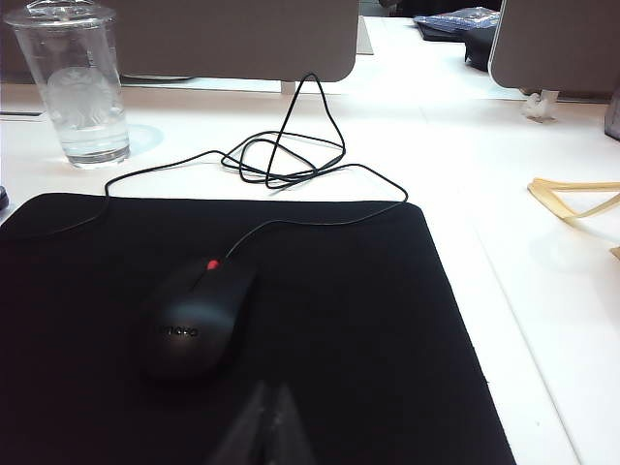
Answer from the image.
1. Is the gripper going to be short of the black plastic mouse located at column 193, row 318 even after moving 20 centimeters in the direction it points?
no
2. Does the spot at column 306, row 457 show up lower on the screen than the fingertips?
yes
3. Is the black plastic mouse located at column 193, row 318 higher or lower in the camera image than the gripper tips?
higher
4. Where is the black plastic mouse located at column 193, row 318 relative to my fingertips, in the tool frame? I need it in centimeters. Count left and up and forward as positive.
[6.3, -9.1, 12.3]
